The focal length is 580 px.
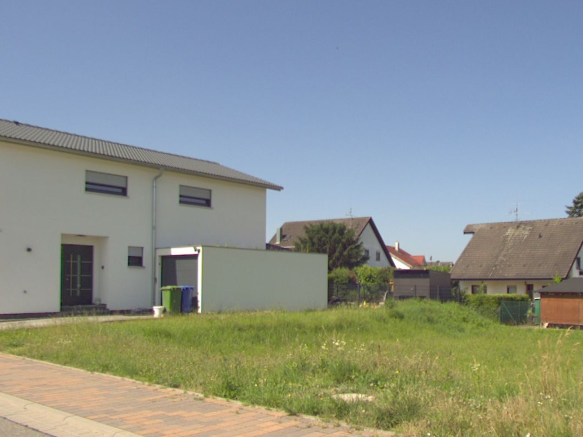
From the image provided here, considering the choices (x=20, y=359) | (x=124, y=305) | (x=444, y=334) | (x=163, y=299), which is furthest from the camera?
(x=444, y=334)

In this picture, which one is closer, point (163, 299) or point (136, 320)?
point (136, 320)

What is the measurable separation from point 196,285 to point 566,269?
39997 mm

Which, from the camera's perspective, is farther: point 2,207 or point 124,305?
point 124,305

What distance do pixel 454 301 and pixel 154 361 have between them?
2803 centimetres

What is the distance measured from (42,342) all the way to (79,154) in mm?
8982

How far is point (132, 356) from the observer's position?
37.9 ft

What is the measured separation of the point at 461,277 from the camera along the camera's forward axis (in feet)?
185

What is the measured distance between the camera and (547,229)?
56.7m

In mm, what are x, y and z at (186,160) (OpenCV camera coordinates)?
(-5250, -2802, 30112)

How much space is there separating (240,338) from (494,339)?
45.2 feet

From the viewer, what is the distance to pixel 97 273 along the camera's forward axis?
22.6 metres

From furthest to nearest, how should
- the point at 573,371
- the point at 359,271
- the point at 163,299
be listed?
the point at 359,271 > the point at 163,299 > the point at 573,371

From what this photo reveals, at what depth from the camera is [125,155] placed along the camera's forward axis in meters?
24.3

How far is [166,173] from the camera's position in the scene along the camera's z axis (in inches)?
944

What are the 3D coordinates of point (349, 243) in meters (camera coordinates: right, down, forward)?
(5.82, 2.39, 57.56)

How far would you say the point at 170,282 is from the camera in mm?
22731

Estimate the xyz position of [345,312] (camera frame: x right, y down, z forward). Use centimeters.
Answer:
(224, 379, 2386)

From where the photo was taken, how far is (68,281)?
21806 millimetres

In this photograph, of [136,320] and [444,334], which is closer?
[136,320]

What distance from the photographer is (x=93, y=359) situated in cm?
1022

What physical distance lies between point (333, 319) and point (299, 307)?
2.17 meters

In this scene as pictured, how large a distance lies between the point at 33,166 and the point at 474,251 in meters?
48.2
